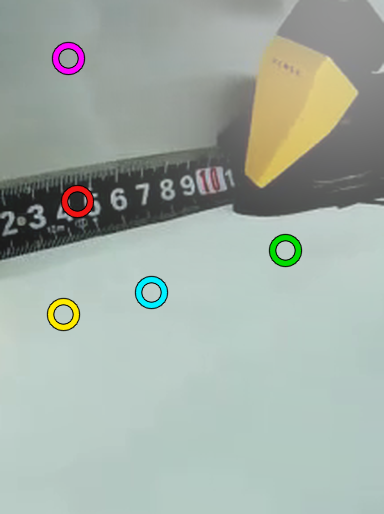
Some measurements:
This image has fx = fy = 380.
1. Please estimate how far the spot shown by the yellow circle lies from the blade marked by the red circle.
The real-world distance between the spot shown by the yellow circle and the blade marked by the red circle is approximately 4.6cm.
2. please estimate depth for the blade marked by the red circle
The scene depth at the blade marked by the red circle is 11.7cm.
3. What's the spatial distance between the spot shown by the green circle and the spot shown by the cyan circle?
Measured in 3D, the distance from the spot shown by the green circle to the spot shown by the cyan circle is 7.2cm.
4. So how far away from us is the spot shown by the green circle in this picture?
The camera is separated from the spot shown by the green circle by 18.4cm.
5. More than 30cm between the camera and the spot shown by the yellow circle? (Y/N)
N
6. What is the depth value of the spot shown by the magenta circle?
Judging by eye, the spot shown by the magenta circle is 13.7cm from the camera.
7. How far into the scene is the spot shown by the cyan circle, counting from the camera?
The spot shown by the cyan circle lies at roughly 15.3cm from the camera.
